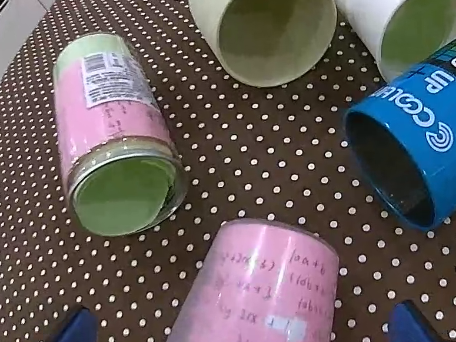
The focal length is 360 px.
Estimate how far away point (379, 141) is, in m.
0.17
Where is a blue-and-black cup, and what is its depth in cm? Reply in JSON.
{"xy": [453, 123], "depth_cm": 12.4}
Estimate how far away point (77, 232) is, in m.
0.24
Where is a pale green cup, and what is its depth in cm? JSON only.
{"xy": [265, 17], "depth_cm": 22.2}
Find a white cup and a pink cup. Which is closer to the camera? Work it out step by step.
White cup: pixel (406, 12), depth ≈ 16.7 cm
Pink cup: pixel (259, 318), depth ≈ 12.4 cm
Compare the depths: 12.4 < 16.7
Closer to the camera: pink cup
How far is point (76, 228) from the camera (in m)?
0.24
